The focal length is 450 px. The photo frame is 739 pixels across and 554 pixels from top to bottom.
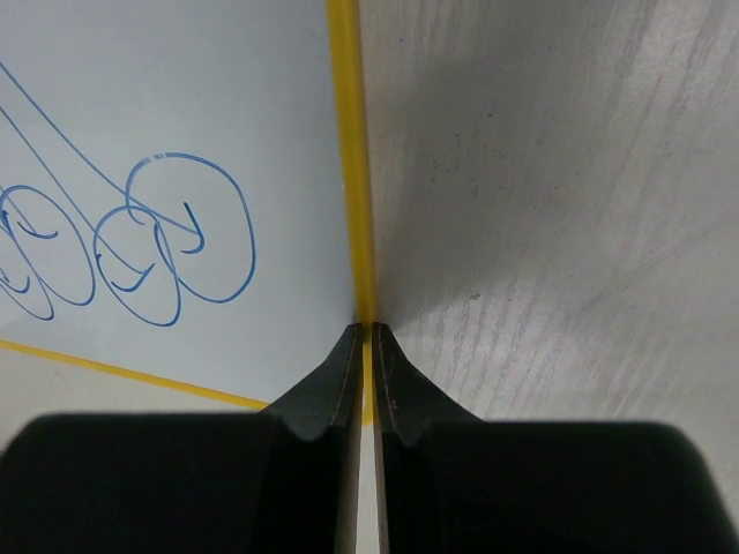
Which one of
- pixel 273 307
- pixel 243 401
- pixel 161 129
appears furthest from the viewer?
pixel 243 401

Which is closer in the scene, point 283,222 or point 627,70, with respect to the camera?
point 627,70

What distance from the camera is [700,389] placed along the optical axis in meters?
0.128

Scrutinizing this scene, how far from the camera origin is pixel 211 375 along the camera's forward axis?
0.658 feet

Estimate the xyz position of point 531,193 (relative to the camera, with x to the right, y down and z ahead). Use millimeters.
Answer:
(40, -22, 111)

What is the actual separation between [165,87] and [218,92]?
17 millimetres

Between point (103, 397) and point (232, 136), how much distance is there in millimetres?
194

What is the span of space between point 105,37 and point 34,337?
17.9 cm

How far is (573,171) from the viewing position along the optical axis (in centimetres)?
10.5

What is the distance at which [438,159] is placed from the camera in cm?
11.4

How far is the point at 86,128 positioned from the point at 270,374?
0.358ft

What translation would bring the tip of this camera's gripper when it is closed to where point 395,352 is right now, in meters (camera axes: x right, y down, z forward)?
(0.008, 0.000, -0.034)

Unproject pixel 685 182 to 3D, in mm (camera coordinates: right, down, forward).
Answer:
(70, -22, 99)

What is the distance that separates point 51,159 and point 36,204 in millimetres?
27

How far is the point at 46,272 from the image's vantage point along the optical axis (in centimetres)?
19.5

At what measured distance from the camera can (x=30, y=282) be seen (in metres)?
0.203

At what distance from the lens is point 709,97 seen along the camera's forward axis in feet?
0.294

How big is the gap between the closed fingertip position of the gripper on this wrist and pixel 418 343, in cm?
1.8

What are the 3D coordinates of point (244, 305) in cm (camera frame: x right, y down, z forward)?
(-4.7, 0.8, 16.7)

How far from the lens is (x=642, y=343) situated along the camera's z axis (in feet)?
0.411

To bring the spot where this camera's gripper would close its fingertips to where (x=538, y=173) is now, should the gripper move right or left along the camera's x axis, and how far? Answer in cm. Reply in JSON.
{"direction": "right", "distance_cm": 4.2}

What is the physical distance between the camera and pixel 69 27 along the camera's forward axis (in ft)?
0.405

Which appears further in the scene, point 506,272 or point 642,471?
point 506,272

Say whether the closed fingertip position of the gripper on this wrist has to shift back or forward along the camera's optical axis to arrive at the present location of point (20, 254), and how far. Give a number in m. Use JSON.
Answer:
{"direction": "forward", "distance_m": 0.044}

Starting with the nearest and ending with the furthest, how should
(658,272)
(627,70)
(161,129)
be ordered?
(627,70)
(658,272)
(161,129)

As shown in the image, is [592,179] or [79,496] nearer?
[79,496]

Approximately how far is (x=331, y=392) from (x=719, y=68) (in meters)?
0.098
